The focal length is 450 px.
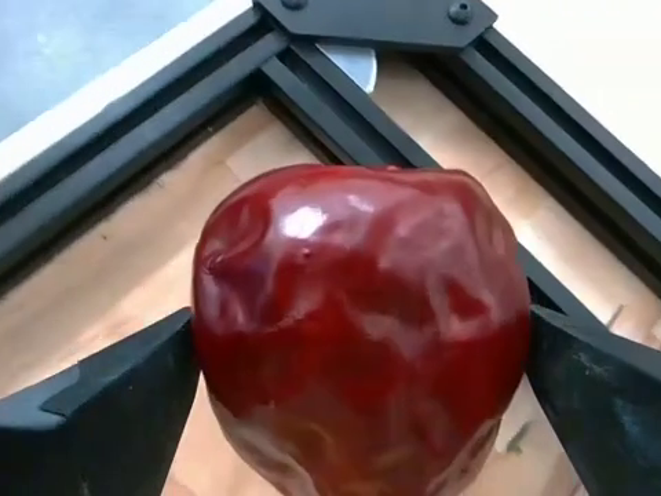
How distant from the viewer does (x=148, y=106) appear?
0.481 ft

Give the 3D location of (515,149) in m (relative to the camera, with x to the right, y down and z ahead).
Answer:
(0.069, -0.036, 0.166)

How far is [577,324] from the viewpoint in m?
0.094

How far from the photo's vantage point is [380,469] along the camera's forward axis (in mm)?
85

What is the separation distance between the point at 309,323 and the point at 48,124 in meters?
0.119

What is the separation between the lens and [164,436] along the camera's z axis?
0.084 meters

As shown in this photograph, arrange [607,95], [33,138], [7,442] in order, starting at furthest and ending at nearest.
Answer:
[607,95]
[33,138]
[7,442]

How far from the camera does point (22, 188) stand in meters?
0.131

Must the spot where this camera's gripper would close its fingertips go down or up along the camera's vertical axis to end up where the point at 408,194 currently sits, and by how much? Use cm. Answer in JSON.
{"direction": "up", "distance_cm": 2.9}

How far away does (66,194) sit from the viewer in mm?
136

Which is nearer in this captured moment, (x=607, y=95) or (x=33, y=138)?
(x=33, y=138)

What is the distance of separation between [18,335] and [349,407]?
114mm

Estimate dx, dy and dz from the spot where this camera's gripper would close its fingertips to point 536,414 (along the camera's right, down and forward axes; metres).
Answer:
(0.058, 0.036, 0.039)

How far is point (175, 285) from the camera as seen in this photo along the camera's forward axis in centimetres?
14.5

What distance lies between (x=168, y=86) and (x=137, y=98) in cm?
1.1

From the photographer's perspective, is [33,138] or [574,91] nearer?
[33,138]

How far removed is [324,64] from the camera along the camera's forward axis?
155mm

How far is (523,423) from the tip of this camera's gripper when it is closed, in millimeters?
76

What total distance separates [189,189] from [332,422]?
0.331ft

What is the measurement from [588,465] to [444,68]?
13.8 centimetres

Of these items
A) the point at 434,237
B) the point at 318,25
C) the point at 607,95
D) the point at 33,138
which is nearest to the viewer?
the point at 434,237

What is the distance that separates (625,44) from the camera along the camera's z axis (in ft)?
0.622

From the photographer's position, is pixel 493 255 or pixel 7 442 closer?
pixel 7 442

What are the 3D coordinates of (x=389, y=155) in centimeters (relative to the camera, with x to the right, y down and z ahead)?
(2.0, -3.2, 15.3)

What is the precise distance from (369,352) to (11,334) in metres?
0.120

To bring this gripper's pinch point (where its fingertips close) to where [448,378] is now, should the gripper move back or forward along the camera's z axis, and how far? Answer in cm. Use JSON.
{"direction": "back", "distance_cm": 2.7}

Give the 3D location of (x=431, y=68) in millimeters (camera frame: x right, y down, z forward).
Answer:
(39, -69, 171)
